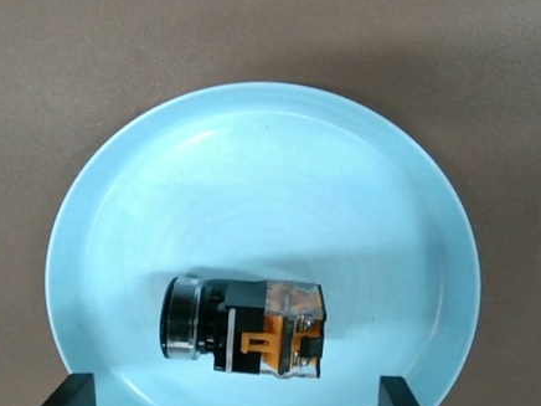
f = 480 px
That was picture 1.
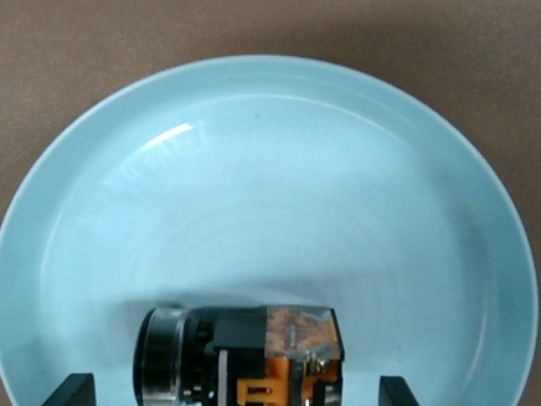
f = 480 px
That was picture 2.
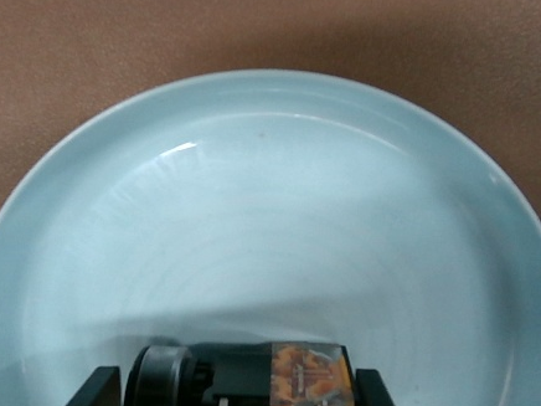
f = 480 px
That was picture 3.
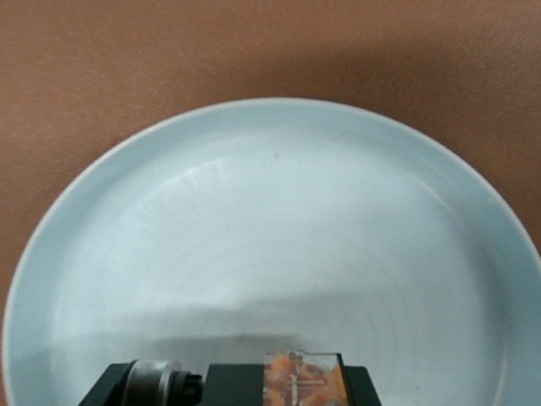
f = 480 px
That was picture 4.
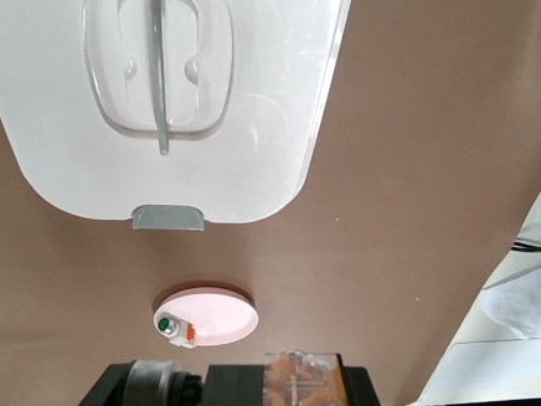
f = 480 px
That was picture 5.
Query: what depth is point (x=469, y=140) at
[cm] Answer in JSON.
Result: {"answer_cm": 60.2}
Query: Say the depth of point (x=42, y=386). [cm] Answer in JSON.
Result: {"answer_cm": 106.5}
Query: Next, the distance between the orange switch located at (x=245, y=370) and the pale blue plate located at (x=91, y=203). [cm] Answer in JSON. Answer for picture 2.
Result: {"answer_cm": 7.7}
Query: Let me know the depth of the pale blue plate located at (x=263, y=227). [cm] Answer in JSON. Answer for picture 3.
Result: {"answer_cm": 15.1}
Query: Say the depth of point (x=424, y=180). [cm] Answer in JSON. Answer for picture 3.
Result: {"answer_cm": 14.2}
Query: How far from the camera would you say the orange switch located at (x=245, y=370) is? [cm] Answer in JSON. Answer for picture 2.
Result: {"answer_cm": 14.7}
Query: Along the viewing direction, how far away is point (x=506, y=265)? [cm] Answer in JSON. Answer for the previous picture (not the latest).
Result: {"answer_cm": 15.6}
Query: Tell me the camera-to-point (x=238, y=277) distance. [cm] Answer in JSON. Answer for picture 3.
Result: {"answer_cm": 15.5}
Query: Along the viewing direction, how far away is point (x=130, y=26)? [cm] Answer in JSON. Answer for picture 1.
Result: {"answer_cm": 20.0}
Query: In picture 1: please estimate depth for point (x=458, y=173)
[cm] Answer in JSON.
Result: {"answer_cm": 21.1}
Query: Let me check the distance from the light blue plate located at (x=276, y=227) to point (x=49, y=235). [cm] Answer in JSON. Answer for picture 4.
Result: {"answer_cm": 7.4}
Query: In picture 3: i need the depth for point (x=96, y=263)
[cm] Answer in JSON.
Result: {"answer_cm": 15.4}
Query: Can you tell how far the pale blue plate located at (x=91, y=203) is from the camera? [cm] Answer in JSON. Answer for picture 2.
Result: {"answer_cm": 16.5}
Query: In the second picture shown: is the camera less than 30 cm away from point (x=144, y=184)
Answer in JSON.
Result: {"answer": true}
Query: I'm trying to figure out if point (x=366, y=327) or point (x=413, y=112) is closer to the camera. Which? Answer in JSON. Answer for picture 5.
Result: {"answer": "point (x=413, y=112)"}
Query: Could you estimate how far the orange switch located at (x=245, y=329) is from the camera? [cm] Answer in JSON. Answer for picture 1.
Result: {"answer_cm": 18.9}
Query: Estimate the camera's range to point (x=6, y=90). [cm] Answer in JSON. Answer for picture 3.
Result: {"answer_cm": 14.8}
